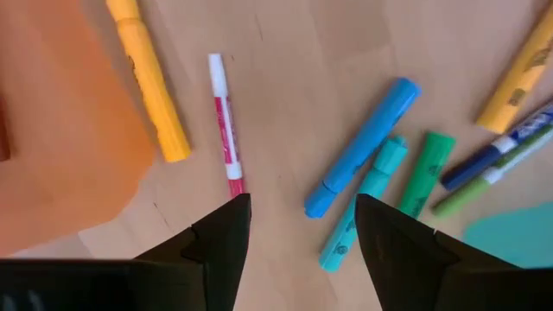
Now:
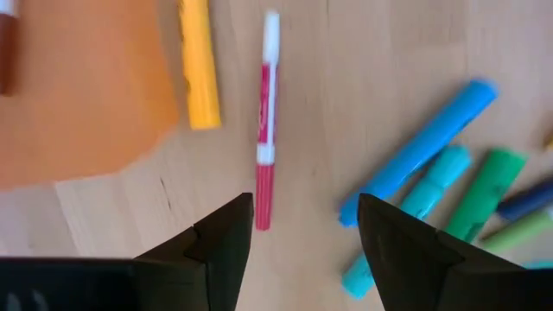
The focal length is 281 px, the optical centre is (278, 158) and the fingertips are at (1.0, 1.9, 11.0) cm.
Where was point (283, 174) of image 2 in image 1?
[254, 182]
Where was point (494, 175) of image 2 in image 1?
[430, 158]
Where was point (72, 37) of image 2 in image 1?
[49, 103]
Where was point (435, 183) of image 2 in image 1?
[382, 172]
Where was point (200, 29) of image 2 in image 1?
[155, 82]
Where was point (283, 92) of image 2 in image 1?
[238, 116]
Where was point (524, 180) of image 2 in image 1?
[460, 153]
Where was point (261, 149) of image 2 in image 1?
[229, 167]
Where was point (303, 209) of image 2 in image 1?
[275, 208]
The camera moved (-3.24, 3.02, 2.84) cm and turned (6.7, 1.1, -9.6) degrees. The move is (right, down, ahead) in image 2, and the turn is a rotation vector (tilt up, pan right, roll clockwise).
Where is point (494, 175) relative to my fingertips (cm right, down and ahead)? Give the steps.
Match in image 1: (430, 158)
Lens distortion: small
With the camera's turn undone = (430, 158) rotated by (-6.7, -1.1, 9.6) degrees = (420, 216)
Disparity in x = 420 - 494 = -74 px
Pixels from centre = 420 - 278 = 142 px
Depth = (focal length × move right - pixels from centre × move ahead) / disparity = (281 × (-3.24) - 142 × 2.84) / (-74) = (-910.44 - 403.28) / (-74) = -1313.72 / (-74) = 17.8 cm
Right of the camera ≈ 13.9 cm
Down from the camera ≈ 1.1 cm
Offset = (right, down, depth) - fingertips = (13.9, 1.1, 17.8) - (1.0, 1.9, 11.0) = (12.9, -0.8, 6.8) cm
Would closing now pinch that exact spot? no
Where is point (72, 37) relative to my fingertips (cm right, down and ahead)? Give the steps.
Match in image 1: (49, 103)
Lens distortion: small
With the camera's turn undone = (49, 103) rotated by (-6.7, -1.1, 9.6) degrees = (55, 98)
Disparity in y = 98 - 37 = 61 px
Pixels from centre = 98 - 158 = -60 px
Depth = (focal length × move down - pixels from centre × move ahead) / disparity = (281 × 3.02 - (-60) × 2.84) / 61 = (848.62 - (-170.4)) / 61 = 1019.02 / 61 = 16.7 cm
Right of the camera ≈ -12.5 cm
Down from the camera ≈ -7.3 cm
Offset = (right, down, depth) - fingertips = (-12.5, -7.3, 16.7) - (1.0, 1.9, 11.0) = (-13.5, -9.2, 5.7) cm
Would closing now pinch that exact spot? no
